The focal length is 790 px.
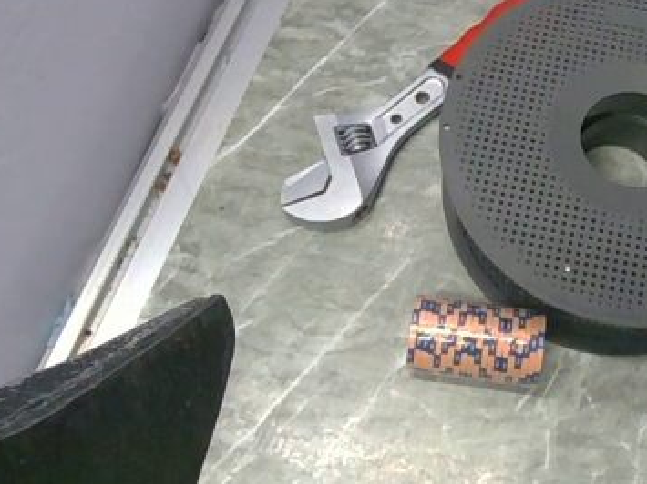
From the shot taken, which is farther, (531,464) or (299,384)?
(299,384)

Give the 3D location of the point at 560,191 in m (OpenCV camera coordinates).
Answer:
(0.117, -0.025, 0.375)

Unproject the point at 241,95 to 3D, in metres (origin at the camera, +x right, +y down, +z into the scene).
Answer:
(-0.049, -0.092, 0.514)

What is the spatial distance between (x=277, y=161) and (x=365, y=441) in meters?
0.172

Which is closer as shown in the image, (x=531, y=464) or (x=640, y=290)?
(x=640, y=290)

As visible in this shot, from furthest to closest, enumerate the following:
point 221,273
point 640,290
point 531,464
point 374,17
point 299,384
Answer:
point 374,17 → point 221,273 → point 299,384 → point 531,464 → point 640,290

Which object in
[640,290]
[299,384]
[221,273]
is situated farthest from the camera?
[221,273]

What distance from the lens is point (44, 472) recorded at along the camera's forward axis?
9.6 cm

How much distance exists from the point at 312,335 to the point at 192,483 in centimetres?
30.2

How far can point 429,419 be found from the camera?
0.414m

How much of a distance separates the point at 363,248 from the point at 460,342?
0.303ft

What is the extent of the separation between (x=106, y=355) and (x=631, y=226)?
30.5 cm

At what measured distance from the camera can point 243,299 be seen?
0.454m

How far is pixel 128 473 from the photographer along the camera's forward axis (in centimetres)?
11.5

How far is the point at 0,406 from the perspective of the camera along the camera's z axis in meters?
0.101

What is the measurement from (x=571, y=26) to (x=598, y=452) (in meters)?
0.228

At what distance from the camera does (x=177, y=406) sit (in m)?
0.132

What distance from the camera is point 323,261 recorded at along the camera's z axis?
17.87 inches

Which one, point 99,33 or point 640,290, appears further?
point 99,33

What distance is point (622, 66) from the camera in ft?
1.292

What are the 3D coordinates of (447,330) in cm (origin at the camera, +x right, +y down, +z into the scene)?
(6.2, 4.4, 38.8)

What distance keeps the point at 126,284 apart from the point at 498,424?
0.739ft

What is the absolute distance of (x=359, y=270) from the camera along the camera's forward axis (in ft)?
1.471
